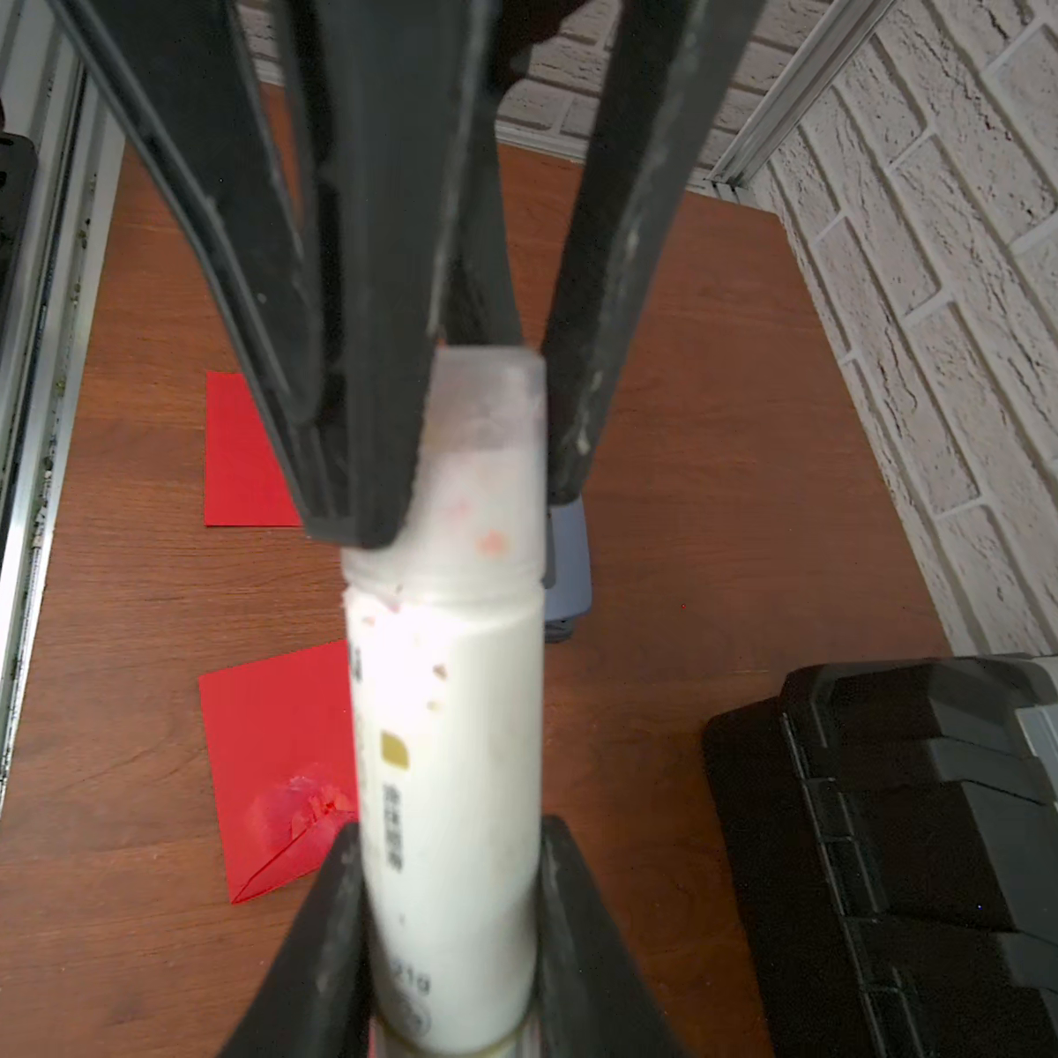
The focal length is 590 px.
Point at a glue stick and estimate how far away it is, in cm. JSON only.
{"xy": [447, 733], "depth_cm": 6.4}
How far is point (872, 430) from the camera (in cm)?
61.6
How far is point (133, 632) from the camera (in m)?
0.33
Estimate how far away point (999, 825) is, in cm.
24.8
